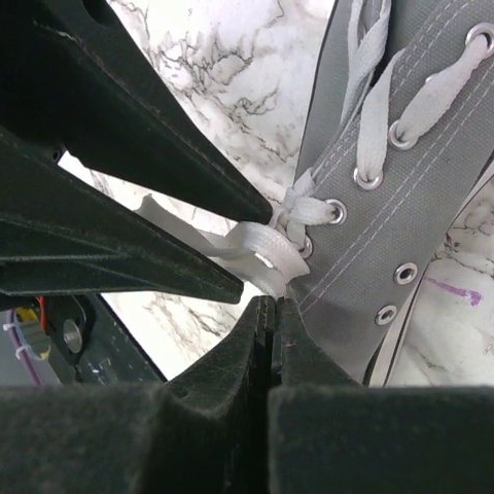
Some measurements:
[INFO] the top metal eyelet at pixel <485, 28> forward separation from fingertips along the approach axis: 4 centimeters
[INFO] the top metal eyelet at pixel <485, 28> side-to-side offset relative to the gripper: 6 centimeters to the right
